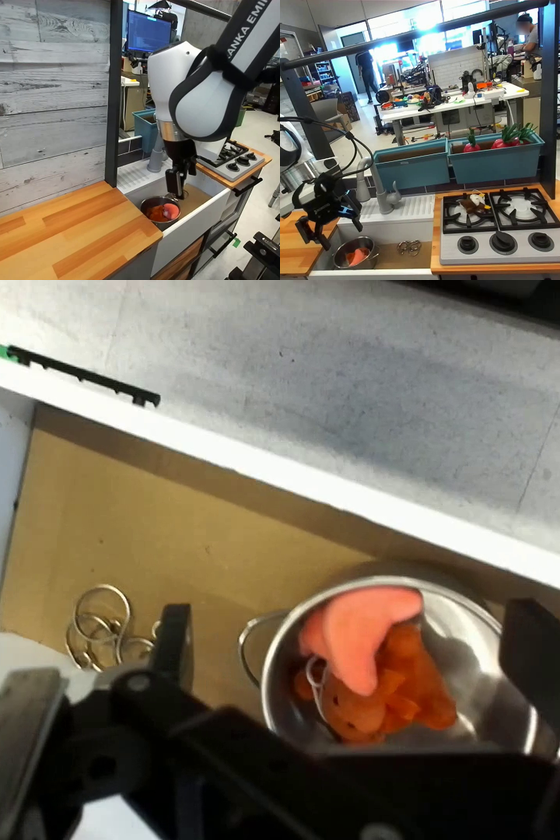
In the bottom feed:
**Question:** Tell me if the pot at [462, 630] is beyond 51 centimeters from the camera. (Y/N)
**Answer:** N

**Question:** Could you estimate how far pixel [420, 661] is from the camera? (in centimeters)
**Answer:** about 27.7 centimeters

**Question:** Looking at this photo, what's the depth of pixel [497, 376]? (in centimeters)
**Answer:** about 74.2 centimeters

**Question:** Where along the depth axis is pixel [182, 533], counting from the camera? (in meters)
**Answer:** about 0.328 meters

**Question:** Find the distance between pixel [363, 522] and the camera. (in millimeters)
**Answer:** about 305 millimeters

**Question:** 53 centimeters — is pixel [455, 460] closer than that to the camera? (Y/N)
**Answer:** N

